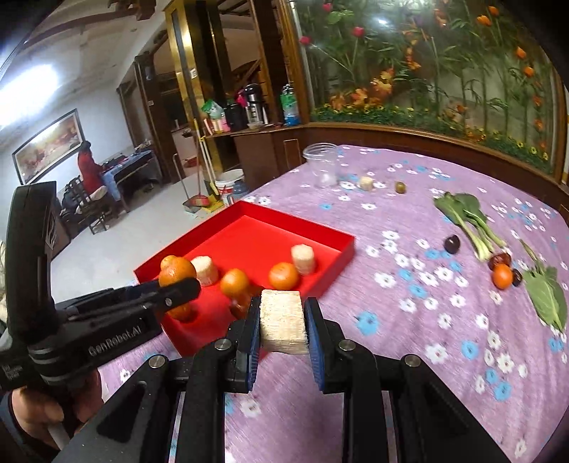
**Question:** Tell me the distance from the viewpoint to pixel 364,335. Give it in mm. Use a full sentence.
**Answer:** Pixel 364,335 has a depth from the camera of 194 mm.

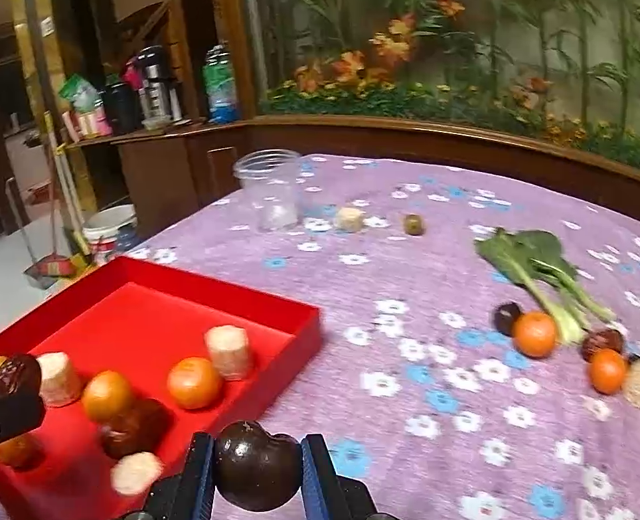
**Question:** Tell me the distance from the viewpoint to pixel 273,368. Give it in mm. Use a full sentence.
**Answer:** Pixel 273,368 has a depth from the camera of 241 mm.

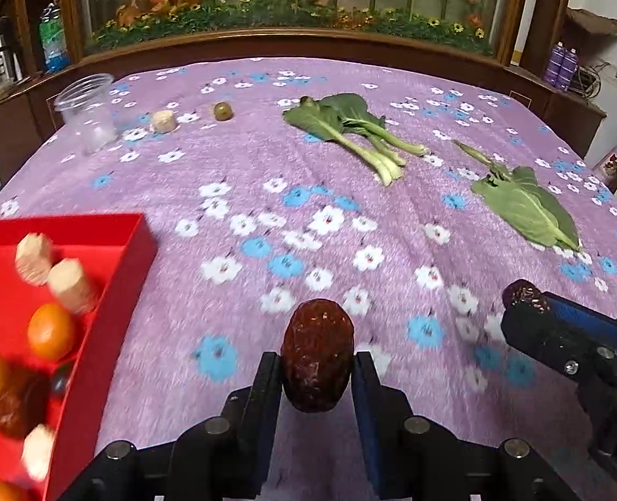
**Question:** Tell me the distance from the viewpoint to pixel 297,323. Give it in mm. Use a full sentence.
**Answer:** Pixel 297,323 has a depth from the camera of 120 mm.

